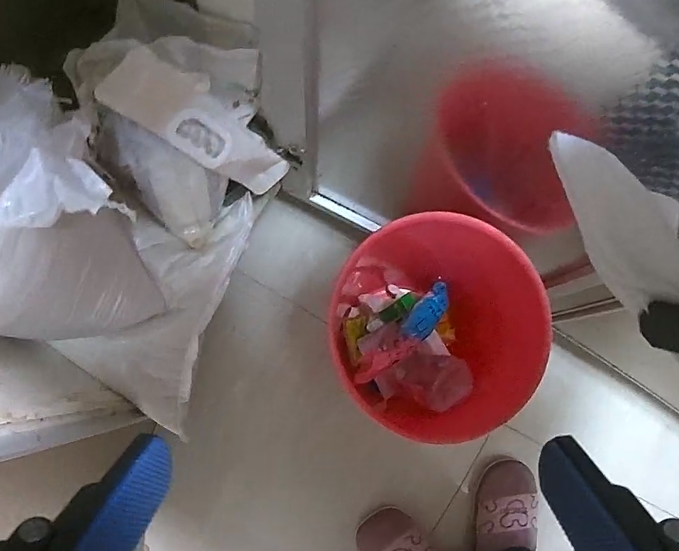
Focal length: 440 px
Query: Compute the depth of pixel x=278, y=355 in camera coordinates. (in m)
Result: About 0.609 meters.
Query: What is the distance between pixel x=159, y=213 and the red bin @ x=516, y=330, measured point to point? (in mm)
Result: Just about 416 millimeters.
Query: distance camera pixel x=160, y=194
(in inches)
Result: I'd say 16.8 inches.
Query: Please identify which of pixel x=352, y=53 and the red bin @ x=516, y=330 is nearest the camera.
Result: Pixel x=352, y=53 is closer to the camera.
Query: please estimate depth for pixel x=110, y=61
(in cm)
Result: The camera is 27.7 centimeters from pixel x=110, y=61.
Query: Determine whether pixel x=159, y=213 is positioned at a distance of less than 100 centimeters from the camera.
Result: Yes.
